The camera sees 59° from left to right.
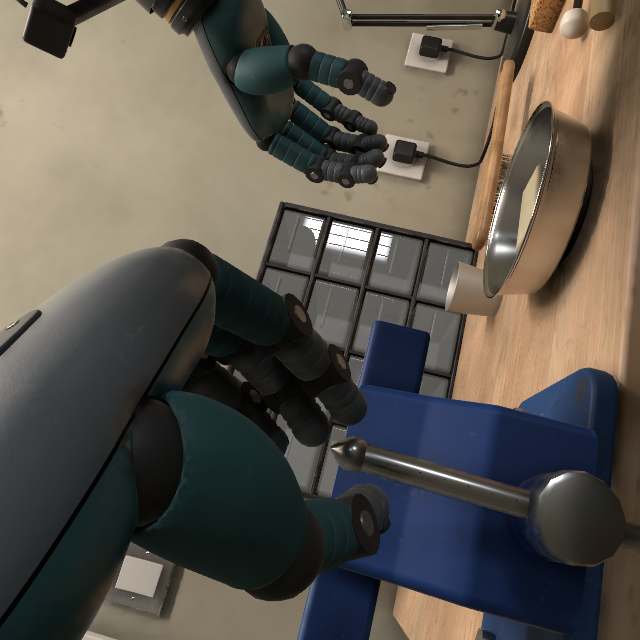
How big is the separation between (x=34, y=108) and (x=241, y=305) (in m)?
1.155

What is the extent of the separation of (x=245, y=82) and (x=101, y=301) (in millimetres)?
314

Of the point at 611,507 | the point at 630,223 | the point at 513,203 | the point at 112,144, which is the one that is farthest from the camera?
the point at 112,144

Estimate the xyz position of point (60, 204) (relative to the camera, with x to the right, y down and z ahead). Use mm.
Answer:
(-471, -210, 1026)

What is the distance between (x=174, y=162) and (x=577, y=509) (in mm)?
1005

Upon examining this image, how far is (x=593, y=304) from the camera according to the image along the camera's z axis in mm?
338

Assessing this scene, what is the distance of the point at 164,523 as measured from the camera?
0.313 feet

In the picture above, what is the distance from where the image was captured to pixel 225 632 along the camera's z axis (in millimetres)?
800

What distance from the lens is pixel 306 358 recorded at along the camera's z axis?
0.182 metres

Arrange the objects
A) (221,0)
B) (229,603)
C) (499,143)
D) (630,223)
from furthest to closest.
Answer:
(229,603), (499,143), (221,0), (630,223)

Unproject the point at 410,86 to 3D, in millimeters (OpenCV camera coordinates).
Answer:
(177, -456, 1104)

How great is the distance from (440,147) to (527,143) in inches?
24.32

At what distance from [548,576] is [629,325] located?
147 mm

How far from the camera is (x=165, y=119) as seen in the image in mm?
1084

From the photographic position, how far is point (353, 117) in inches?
17.86

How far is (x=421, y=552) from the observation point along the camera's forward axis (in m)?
0.214

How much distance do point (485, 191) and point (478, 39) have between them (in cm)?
66.0

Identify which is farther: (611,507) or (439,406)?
(439,406)

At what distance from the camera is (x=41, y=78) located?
1.118 meters

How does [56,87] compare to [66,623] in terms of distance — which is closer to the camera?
[66,623]

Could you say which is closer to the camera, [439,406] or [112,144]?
[439,406]

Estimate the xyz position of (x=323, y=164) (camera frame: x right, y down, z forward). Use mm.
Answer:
(3, -120, 435)

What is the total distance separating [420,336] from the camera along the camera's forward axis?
26.4 cm
